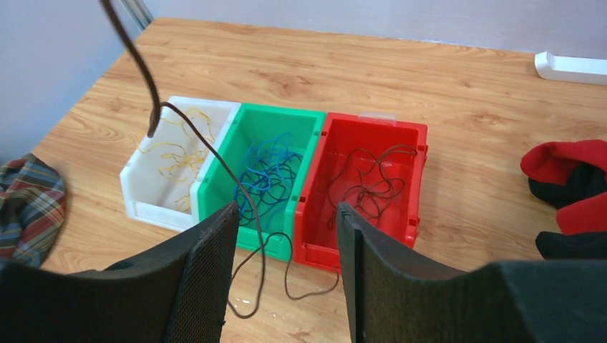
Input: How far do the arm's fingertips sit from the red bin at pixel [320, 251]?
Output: Straight-line range from the fingertips to the red bin at pixel [320, 251]: 7.8 in.
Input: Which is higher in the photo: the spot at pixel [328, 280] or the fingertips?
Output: In the photo, the fingertips appear higher than the spot at pixel [328, 280].
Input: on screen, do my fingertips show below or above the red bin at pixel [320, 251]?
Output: In the 2D image, the fingertips are above the red bin at pixel [320, 251].
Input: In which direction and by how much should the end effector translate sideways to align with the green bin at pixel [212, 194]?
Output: Measured sideways from the fingers, the position of the green bin at pixel [212, 194] is 4.0 in left.
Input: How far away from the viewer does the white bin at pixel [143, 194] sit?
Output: The distance between the lens and the white bin at pixel [143, 194] is 16.6 in.
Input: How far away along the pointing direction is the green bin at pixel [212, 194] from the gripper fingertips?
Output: Looking down the gripper's axis, the fingertips are behind the green bin at pixel [212, 194] by 5.3 in.
